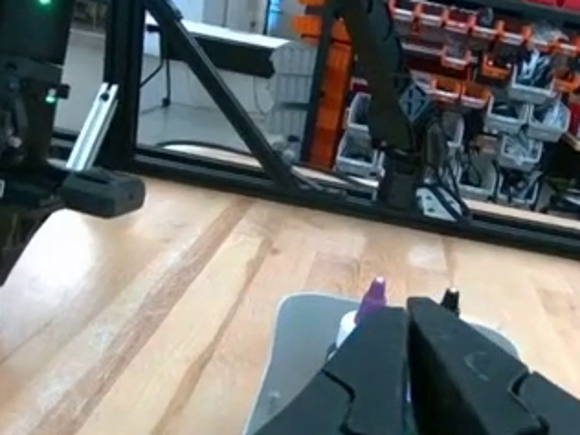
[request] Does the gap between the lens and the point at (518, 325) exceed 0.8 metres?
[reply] Nope.
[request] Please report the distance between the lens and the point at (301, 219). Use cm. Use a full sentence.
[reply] The distance between the lens and the point at (301, 219) is 71.2 centimetres.
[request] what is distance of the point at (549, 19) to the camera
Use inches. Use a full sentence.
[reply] The point at (549, 19) sits 81.4 inches from the camera.
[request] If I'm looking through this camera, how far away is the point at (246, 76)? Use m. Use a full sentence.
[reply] The point at (246, 76) has a depth from the camera of 3.715 metres.
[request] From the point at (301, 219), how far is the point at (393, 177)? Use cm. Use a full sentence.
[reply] The distance of the point at (301, 219) from the point at (393, 177) is about 12.7 centimetres.
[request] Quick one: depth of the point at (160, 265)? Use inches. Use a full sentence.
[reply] The point at (160, 265) has a depth from the camera of 21.8 inches.
